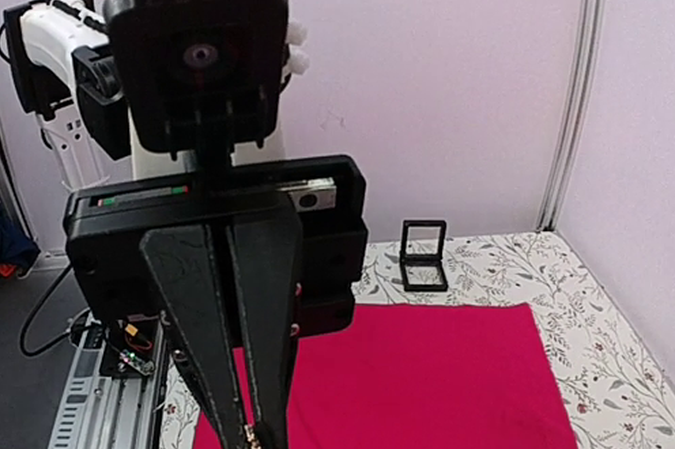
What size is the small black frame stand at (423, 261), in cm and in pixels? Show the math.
Real size ≈ 11.0 cm
Edge pixels: (423, 221), (423, 291)
Apparent size = 291 - 221 = 70 px
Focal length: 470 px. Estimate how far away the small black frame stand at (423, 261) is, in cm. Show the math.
Depth = focal length × real size / apparent size = 470 × 11.0 / 70 = 73.9 cm
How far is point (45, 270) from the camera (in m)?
0.784
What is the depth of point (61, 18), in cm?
32.2
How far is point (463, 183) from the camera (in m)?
0.787
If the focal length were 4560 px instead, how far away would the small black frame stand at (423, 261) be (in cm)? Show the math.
Depth = focal length × real size / apparent size = 4560 × 11.0 / 70 = 716.6 cm
